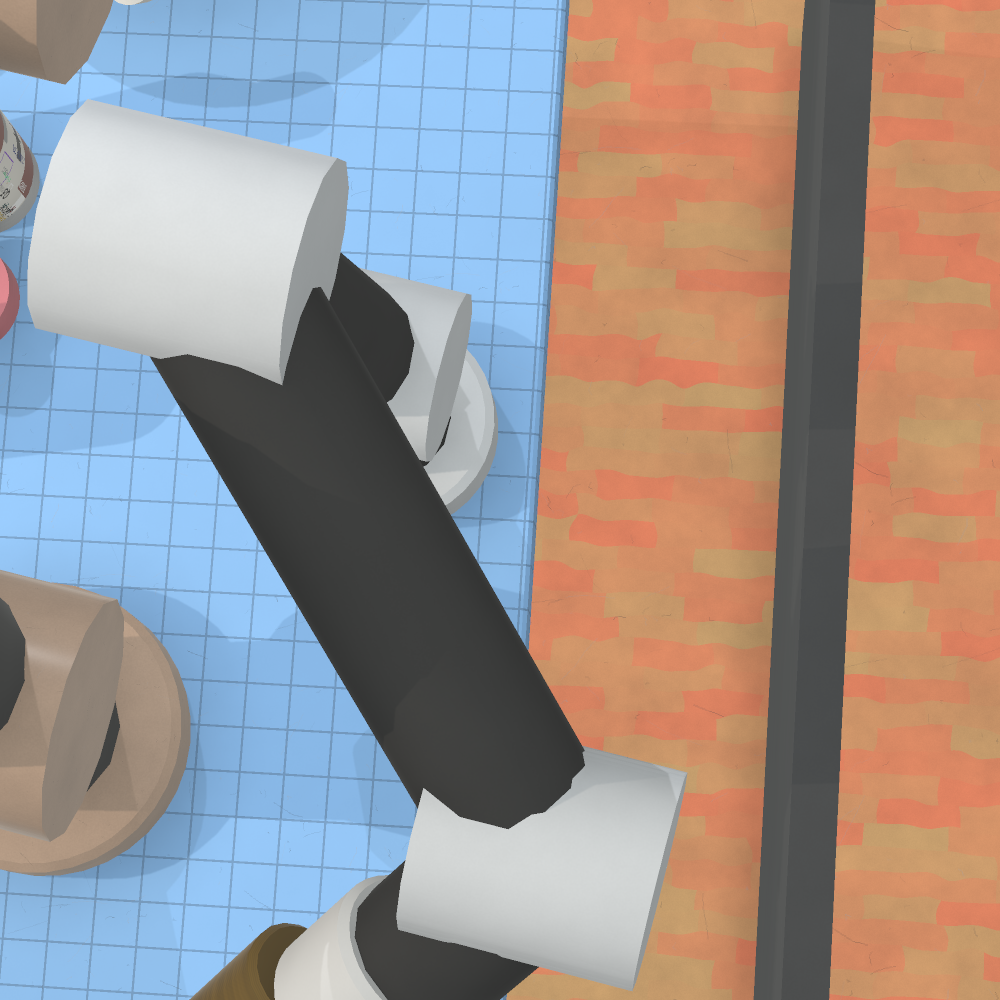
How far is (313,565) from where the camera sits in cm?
98.8

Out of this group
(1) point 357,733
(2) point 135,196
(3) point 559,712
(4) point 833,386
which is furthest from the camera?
(1) point 357,733

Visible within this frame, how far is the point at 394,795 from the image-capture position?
1475mm

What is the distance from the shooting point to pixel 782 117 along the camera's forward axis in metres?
2.484

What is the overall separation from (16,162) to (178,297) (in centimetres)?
56.5

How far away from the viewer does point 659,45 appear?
2.500 m

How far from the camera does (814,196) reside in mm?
1538

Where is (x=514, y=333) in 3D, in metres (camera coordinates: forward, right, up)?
(1.509, 0.007, 0.079)

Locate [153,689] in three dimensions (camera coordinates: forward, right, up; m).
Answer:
(1.456, -0.159, -0.087)

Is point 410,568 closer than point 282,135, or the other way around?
point 410,568

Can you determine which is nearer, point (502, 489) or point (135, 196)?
point (135, 196)

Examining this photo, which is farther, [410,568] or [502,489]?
[502,489]

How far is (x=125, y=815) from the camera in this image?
1.446 metres

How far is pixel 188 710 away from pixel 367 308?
37.0 cm

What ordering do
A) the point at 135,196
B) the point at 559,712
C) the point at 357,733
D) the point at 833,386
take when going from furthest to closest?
the point at 357,733, the point at 833,386, the point at 559,712, the point at 135,196

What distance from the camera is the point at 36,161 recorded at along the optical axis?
1.539 metres

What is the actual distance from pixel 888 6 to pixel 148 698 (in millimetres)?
1235

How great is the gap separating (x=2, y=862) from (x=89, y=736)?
0.518ft

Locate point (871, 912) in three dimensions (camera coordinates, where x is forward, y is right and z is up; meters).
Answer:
(2.373, 0.278, -0.309)

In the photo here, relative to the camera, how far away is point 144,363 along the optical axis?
1.519m

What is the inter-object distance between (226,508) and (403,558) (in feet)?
1.721

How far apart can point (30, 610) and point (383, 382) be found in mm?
169

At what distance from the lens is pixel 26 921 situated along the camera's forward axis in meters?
1.476
